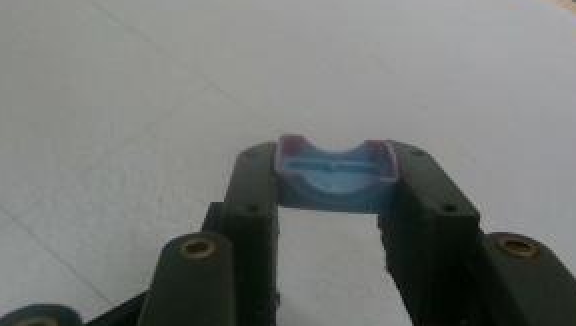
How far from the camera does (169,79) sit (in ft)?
0.603

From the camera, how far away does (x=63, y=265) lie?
125 mm

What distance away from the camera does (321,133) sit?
0.616 feet

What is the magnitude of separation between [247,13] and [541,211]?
0.173 meters

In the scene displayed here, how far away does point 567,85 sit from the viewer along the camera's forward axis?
277mm

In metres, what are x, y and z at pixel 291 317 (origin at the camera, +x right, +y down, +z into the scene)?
(0.001, 0.047, 0.132)

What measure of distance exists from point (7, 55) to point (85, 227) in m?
0.085

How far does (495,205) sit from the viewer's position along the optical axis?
0.187m

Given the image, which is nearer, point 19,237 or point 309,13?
point 19,237

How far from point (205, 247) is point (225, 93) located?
0.416 feet

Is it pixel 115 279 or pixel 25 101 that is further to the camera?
pixel 25 101

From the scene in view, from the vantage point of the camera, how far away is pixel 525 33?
0.311 m

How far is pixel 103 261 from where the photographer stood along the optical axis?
0.421 feet

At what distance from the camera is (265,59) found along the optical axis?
210 mm

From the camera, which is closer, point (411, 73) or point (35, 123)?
point (35, 123)

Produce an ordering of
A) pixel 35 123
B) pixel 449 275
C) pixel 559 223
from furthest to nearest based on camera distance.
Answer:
pixel 559 223 > pixel 35 123 > pixel 449 275

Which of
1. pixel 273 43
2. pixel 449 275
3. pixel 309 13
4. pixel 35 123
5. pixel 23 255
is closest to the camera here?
pixel 449 275

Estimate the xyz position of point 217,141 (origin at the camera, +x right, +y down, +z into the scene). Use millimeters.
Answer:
(-28, -9, 169)

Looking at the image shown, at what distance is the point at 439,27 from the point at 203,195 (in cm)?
20.6

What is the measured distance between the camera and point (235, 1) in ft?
0.769

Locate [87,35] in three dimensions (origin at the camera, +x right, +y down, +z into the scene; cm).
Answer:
(-8.7, -5.6, 18.7)

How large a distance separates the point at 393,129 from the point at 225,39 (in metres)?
0.092

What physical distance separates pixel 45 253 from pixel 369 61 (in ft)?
0.578
